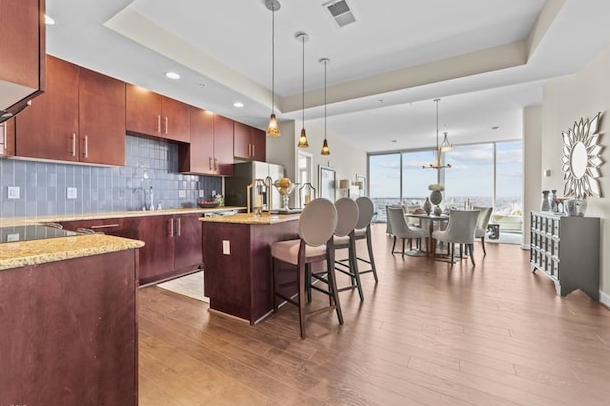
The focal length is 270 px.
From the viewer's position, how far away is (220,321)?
7.87 ft

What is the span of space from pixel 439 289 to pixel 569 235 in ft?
4.79

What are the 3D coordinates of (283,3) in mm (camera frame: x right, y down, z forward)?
(-194, -1808, 2453)

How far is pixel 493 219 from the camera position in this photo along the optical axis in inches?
300

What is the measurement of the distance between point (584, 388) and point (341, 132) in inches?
254

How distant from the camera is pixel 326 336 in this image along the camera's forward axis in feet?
6.94

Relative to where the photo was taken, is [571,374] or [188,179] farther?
[188,179]

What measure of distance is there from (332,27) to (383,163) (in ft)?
25.1

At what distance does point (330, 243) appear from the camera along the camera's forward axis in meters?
2.37

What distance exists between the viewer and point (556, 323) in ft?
7.53

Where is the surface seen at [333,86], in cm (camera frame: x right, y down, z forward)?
(45, -183, 426)

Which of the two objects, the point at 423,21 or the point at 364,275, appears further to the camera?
the point at 364,275

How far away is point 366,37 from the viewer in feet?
9.83

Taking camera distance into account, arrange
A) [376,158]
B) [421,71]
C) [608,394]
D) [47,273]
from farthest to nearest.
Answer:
1. [376,158]
2. [421,71]
3. [608,394]
4. [47,273]

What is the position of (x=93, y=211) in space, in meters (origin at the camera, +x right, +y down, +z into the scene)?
(-2.61, 0.10, 3.37)

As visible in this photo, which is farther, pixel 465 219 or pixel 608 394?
pixel 465 219

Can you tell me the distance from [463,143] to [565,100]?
489 centimetres

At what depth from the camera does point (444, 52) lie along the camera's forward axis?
3.28 m

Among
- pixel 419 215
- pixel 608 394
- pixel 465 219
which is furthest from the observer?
pixel 419 215

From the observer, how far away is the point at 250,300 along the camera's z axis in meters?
2.35

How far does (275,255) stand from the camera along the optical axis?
98.0 inches

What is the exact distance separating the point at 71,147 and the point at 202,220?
68.0 inches

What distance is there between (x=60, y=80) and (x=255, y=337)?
3.27 metres
